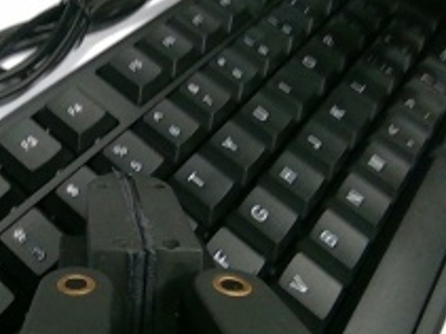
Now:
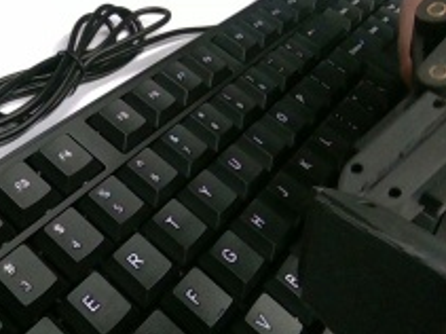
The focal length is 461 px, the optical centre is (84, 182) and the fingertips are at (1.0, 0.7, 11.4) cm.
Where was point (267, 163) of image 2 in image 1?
[295, 113]
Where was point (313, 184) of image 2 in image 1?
[349, 134]
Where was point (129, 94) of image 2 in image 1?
[142, 41]
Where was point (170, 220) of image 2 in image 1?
[193, 177]
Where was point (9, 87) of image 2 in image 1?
[9, 40]
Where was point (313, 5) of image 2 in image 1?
out of view
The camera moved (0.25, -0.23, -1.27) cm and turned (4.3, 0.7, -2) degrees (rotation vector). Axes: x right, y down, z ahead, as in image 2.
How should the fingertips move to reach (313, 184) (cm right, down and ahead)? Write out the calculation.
Same point in image 1: (349, 134)
Lens distortion: small
With the camera's turn undone = (349, 134) rotated by (-4.3, -0.7, 2) degrees = (341, 178)
Shift in x = 341 - 313 = 28 px
Pixels from centre = 341 - 84 = 257 px
Depth = (focal length · move right - pixels from centre · move ahead) / shift = (461 · 0.25 - 257 · (-1.27)) / 28 = (115.25 - (-326.39)) / 28 = 441.64 / 28 = 15.8 cm
Right of the camera = (x - centre x) · depth / focal length = (313 - 84) · 15.8 / 461 = 7.8 cm
Down from the camera = (y - centre y) · depth / focal length = (184 - 182) · 15.8 / 461 = 0.1 cm
From the fingertips = (right, down, depth) - fingertips = (7.8, 0.1, 15.8) - (1.0, 0.7, 11.4) = (6.8, -0.6, 4.4) cm
Between the fingers? no
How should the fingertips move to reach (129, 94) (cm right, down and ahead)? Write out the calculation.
Same point in image 1: (142, 41)
Lens distortion: small
With the camera's turn undone = (142, 41) rotated by (-4.3, -0.7, 2) degrees = (139, 80)
Shift in y = 80 - 94 = -14 px
Pixels from centre = 80 - 182 = -102 px
Depth = (focal length · move down - pixels from centre · move ahead) / shift = (461 · (-0.23) - (-102) · (-1.27)) / (-14) = (-106.03 - 129.54) / (-14) = -235.57 / (-14) = 16.8 cm
Right of the camera = (x - centre x) · depth / focal length = (129 - 84) · 16.8 / 461 = 1.6 cm
Down from the camera = (y - centre y) · depth / focal length = (94 - 182) · 16.8 / 461 = -3.2 cm
From the fingertips = (right, down, depth) - fingertips = (1.6, -3.2, 16.8) - (1.0, 0.7, 11.4) = (0.6, -3.9, 5.4) cm
Between the fingers? no
